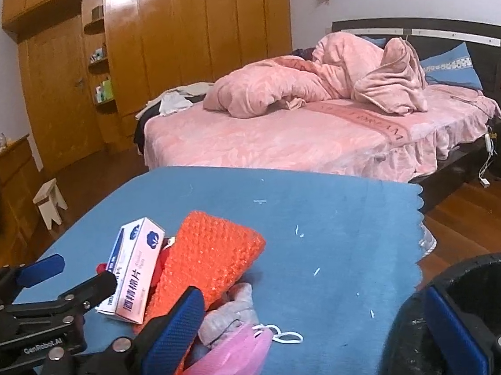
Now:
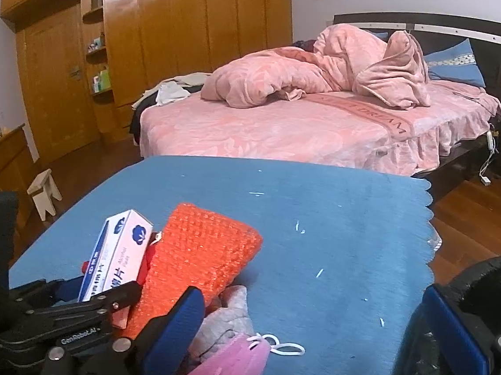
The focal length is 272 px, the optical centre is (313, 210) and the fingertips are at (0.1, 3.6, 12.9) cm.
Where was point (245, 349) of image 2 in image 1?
[251, 337]
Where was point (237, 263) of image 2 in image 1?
[244, 262]
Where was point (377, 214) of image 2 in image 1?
[372, 219]
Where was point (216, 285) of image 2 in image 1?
[227, 280]
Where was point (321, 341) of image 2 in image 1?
[318, 331]
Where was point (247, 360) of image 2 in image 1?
[252, 347]
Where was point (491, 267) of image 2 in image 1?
[476, 264]
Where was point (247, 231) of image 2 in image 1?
[252, 235]
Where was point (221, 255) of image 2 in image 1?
[231, 255]
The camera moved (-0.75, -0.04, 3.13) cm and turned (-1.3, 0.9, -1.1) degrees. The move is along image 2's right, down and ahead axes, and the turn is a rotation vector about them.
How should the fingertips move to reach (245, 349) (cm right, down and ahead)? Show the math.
Match in image 1: (251, 337)
Lens distortion: too large to triangulate
Depth by eye ≈ 16.1 cm
Right of the camera ≈ -4.5 cm
Down from the camera ≈ 9.3 cm
From the fingertips = (right, down, depth) − fingertips = (-4.5, 9.3, 16.1) − (0.1, 3.6, 12.9) = (-4.6, 5.7, 3.2) cm
Is that point where the fingertips would close? no
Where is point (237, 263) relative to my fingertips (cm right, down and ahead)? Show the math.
Match in image 1: (244, 262)
Lens distortion: small
With the camera's turn undone = (244, 262) rotated by (1.3, -0.9, 1.1) degrees = (239, 254)
Parallax in y = 254 − 263 = -9 px, too small to triangulate
Depth by eye ≈ 17.9 cm
Right of the camera ≈ -5.2 cm
Down from the camera ≈ 3.6 cm
From the fingertips = (right, down, depth) − fingertips = (-5.2, 3.6, 17.9) − (0.1, 3.6, 12.9) = (-5.3, 0.0, 5.0) cm
Is that point where the fingertips would close? no
